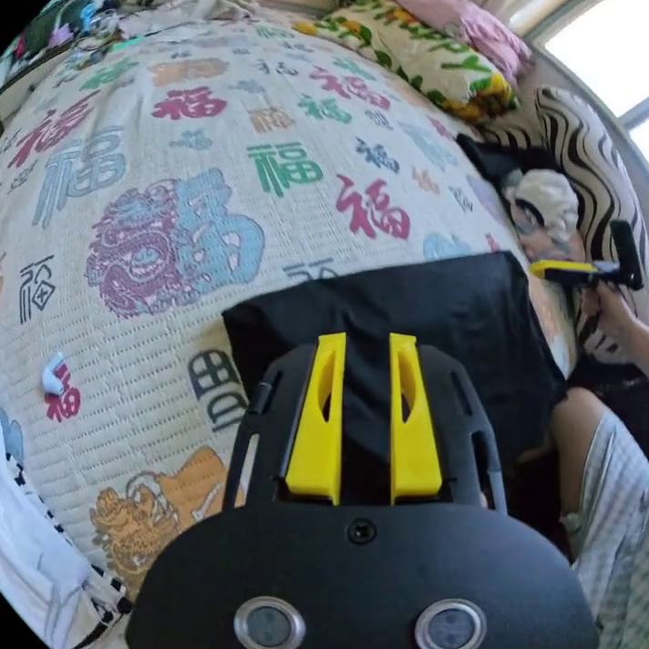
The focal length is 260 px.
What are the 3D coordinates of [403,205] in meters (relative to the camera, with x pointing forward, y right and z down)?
(0.361, 0.117, -0.187)

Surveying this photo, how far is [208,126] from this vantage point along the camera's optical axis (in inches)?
11.68

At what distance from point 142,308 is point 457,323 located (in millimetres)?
342

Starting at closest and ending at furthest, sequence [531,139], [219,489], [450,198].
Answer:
[219,489]
[450,198]
[531,139]

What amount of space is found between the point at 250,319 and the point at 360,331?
103 mm

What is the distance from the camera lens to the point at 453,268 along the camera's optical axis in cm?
31.6

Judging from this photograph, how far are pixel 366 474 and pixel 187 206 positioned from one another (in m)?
0.330

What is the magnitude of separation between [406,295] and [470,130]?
96.0 centimetres

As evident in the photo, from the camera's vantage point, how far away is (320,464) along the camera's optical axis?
6.6 centimetres

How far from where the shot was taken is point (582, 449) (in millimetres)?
305

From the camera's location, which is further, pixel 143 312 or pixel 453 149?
pixel 453 149

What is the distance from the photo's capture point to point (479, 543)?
35mm

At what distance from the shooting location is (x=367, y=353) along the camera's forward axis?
0.242m

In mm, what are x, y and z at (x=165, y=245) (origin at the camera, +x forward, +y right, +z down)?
(231, -165, -79)

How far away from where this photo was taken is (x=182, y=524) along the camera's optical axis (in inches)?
6.41

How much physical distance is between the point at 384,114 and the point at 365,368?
1.888 ft

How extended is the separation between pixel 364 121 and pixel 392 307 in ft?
1.370

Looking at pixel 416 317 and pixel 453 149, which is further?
pixel 453 149

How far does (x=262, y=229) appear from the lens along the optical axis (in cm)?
27.2

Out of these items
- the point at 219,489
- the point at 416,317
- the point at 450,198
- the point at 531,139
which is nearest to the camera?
the point at 219,489

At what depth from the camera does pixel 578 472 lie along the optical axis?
0.934ft

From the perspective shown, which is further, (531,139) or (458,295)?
(531,139)

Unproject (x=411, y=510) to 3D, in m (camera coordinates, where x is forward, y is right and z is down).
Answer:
(0.046, 0.018, 0.042)
